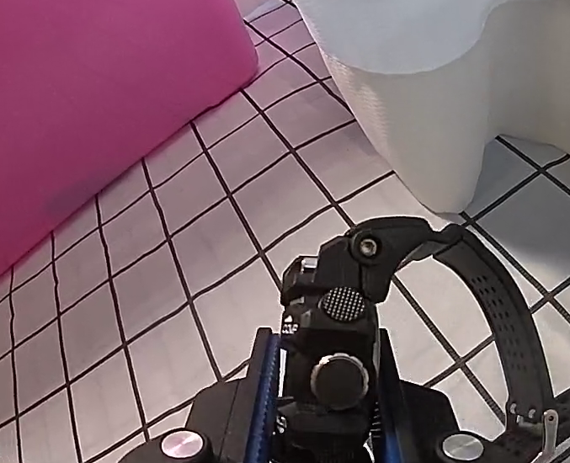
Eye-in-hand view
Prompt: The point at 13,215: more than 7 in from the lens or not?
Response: Yes.

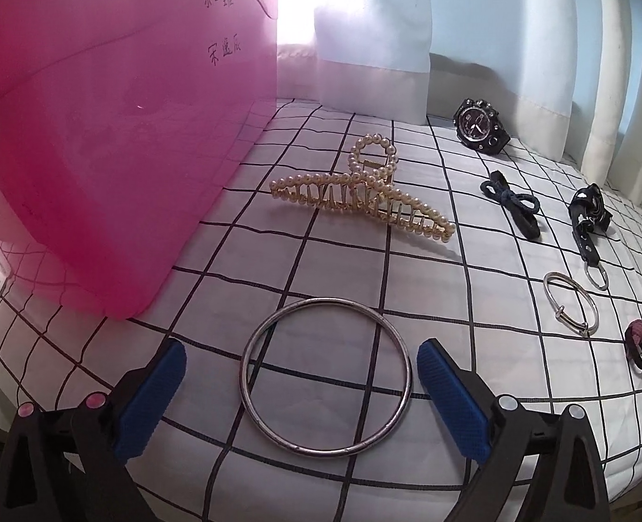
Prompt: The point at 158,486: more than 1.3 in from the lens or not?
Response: Yes.

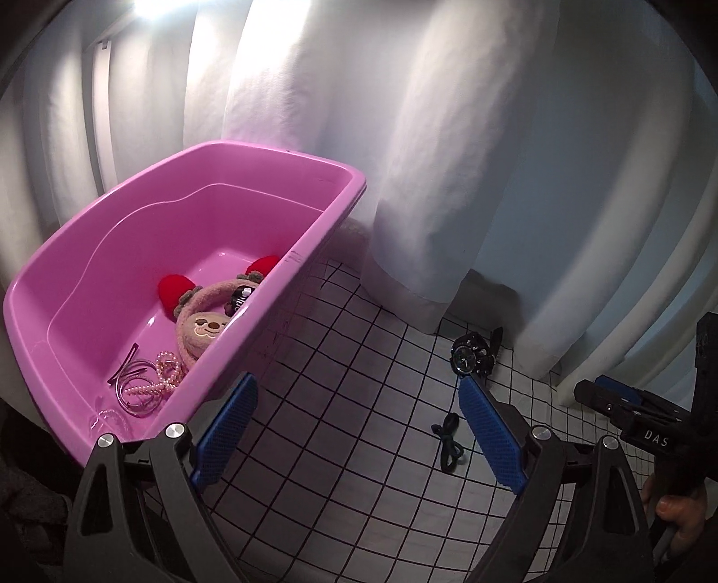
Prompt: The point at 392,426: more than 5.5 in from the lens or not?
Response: Yes.

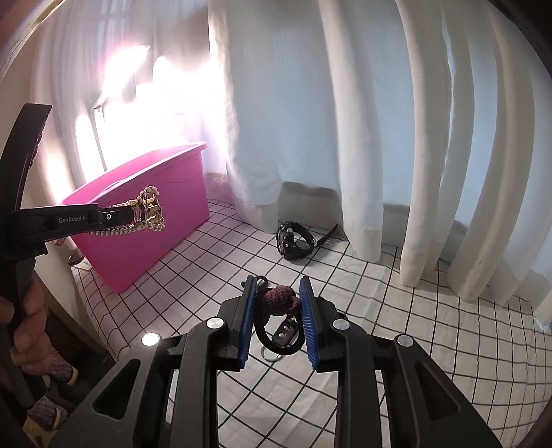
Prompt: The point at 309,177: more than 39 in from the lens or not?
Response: No.

